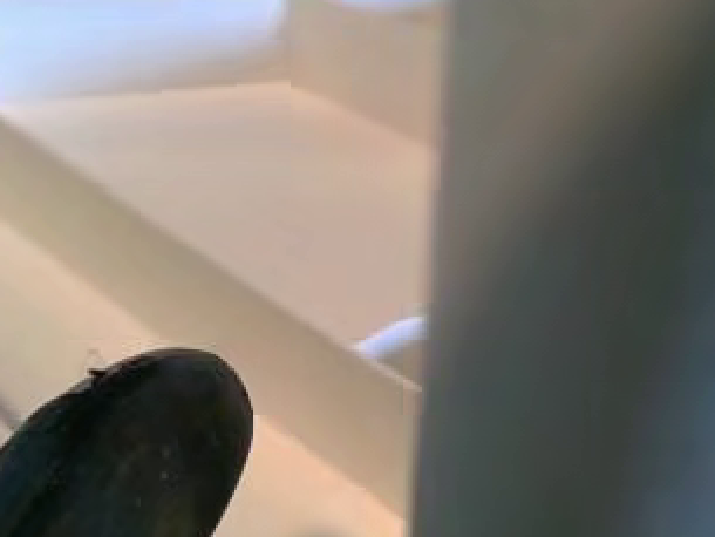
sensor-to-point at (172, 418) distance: 3.3 inches
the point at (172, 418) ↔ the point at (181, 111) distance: 8.3 inches
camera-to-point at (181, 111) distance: 11.1 inches
